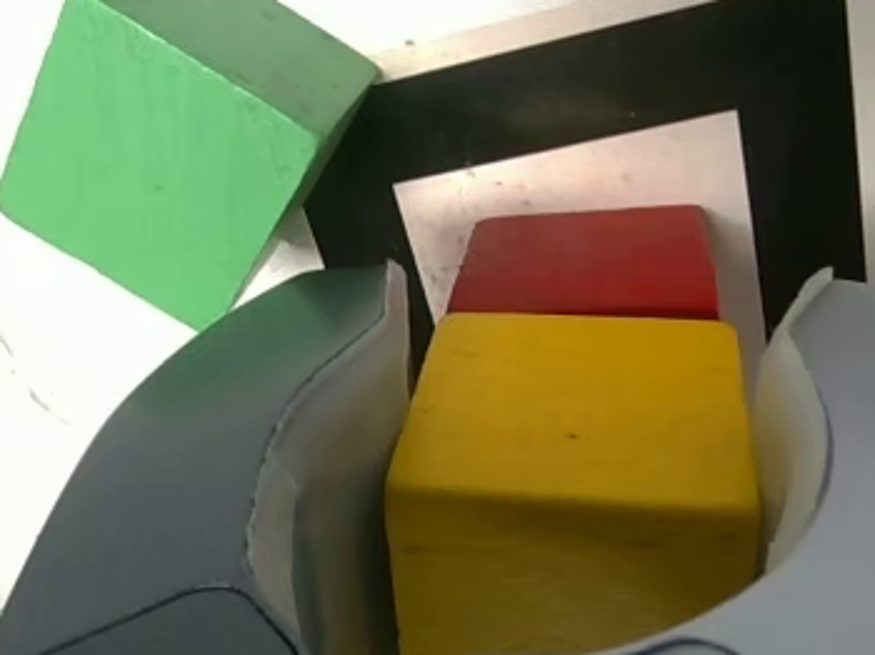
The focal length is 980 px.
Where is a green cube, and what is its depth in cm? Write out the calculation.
Location: (191, 108)
Edge pixels: (48, 52), (295, 200)
Size in the image = √((295 − 48)² + (200 − 52)²) = 288 px
True size ≈ 4.0 cm
Distance = focal length × true size / size in the image = 980 × 4.0 / 288 = 13.6 cm
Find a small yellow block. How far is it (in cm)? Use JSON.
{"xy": [573, 491], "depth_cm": 10.5}
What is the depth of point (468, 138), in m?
0.17
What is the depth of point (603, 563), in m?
0.11
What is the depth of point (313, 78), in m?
0.15
